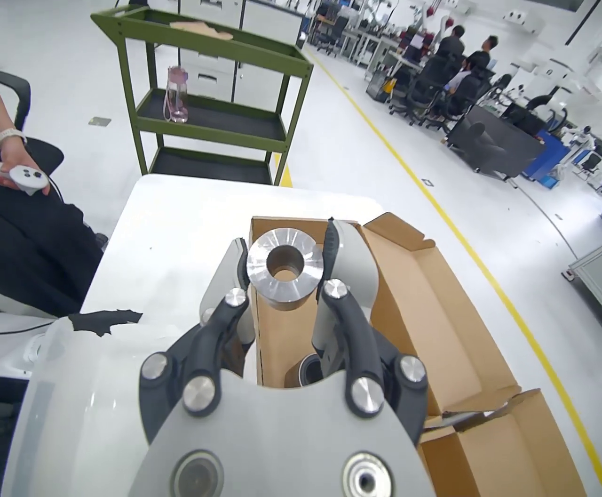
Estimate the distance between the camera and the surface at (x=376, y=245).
42.1 cm.
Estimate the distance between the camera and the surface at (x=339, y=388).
6.0 cm.
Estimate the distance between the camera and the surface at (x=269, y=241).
11.3 cm.
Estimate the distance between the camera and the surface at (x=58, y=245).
48.4 cm.
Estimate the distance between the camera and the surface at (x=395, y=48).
332.4 cm.
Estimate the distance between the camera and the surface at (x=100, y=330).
22.1 cm.
